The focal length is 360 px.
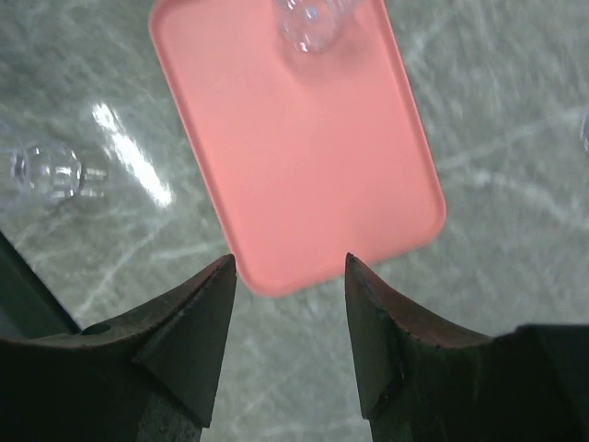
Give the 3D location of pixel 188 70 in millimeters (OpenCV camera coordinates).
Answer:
(-110, -145, 350)

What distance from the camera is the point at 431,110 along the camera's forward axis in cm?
37.0

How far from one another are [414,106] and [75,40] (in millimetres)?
335

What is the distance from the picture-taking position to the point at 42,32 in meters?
0.342

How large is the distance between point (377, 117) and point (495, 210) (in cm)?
16.2

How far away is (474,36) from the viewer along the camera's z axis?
0.366 meters

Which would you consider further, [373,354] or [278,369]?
[278,369]

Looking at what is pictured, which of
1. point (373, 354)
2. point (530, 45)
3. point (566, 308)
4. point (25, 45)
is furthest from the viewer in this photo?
point (566, 308)

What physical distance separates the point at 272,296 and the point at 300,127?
0.571 feet

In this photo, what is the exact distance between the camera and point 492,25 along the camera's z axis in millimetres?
366

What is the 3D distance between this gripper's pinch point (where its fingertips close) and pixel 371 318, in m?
0.064

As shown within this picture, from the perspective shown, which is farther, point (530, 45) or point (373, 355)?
point (530, 45)

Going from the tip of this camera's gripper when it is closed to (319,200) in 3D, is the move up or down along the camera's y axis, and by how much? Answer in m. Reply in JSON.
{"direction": "up", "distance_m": 0.038}

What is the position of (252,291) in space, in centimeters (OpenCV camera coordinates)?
(-5.1, 7.5, 37.7)

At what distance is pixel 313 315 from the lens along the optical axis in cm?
38.4

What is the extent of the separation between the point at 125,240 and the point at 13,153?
13.6cm

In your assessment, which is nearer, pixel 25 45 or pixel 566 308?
pixel 25 45

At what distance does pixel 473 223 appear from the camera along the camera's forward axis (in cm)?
38.4

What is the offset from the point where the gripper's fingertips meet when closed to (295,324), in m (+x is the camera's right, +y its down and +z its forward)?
(-0.001, 0.093, 0.234)

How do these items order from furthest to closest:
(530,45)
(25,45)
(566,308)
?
(566,308), (530,45), (25,45)

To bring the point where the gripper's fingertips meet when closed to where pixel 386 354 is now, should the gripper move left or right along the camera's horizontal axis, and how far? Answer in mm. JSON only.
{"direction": "right", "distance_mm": 23}

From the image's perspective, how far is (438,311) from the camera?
0.392 metres

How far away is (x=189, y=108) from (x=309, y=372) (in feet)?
0.988

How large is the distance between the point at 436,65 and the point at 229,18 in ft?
0.695

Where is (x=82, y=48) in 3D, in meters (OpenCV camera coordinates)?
(-0.212, -0.165, 0.345)

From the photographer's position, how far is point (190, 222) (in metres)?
0.367

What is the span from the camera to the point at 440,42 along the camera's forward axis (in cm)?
36.4
